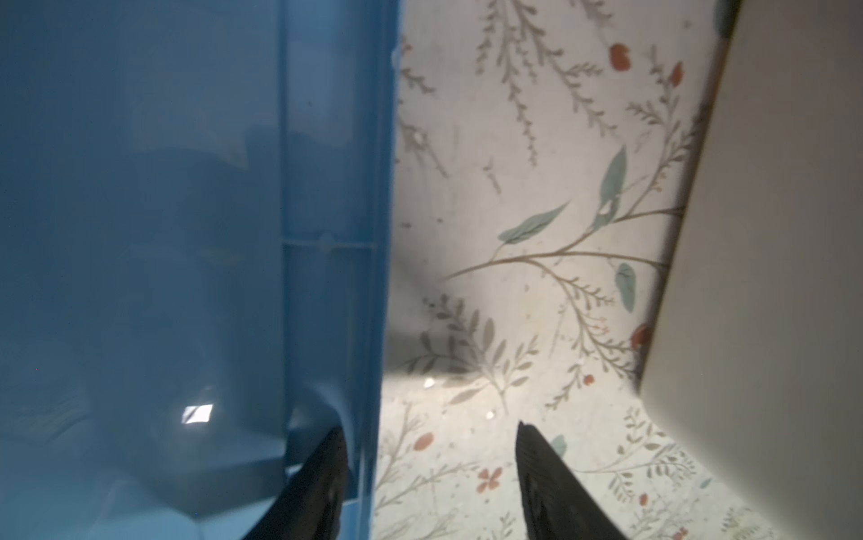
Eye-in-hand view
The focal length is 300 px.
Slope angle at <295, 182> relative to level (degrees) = 0 degrees
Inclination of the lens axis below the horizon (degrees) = 66 degrees
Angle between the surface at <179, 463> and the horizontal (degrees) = 1 degree
